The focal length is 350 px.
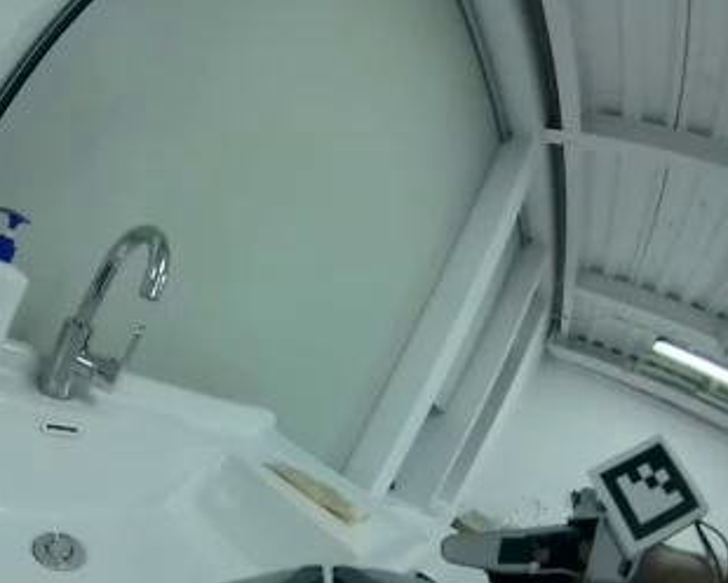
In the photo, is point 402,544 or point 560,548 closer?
point 560,548

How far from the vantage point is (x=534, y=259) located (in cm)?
262.9

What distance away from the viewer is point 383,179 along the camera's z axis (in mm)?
1188

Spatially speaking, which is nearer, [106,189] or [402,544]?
[402,544]

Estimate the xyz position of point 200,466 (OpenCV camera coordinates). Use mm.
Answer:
(-278, 285, 507)

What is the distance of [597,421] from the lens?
3505mm

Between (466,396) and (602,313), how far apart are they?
6.738ft

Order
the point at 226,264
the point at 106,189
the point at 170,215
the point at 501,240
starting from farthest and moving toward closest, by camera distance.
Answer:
1. the point at 501,240
2. the point at 226,264
3. the point at 170,215
4. the point at 106,189

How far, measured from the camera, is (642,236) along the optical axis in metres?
2.389

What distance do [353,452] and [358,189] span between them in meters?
1.070

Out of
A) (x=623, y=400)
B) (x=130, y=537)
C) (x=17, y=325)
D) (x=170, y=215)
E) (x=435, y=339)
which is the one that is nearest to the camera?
(x=130, y=537)

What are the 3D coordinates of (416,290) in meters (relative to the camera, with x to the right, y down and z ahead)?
(0.225, -0.008, 1.539)

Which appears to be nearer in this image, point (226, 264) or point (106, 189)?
point (106, 189)

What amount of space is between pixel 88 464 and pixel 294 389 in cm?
72.5

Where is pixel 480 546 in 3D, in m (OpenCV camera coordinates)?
(0.089, 0.175, 0.203)

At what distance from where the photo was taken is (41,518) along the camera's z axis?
10.52 inches

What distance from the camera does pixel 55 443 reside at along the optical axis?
1.029 ft

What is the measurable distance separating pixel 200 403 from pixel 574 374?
4.325 metres

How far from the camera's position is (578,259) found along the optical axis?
119.00 inches

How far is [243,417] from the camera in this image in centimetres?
70.6

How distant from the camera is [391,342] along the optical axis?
4.815 feet

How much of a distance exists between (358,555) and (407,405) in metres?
1.115

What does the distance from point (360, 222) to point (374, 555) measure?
0.942 m
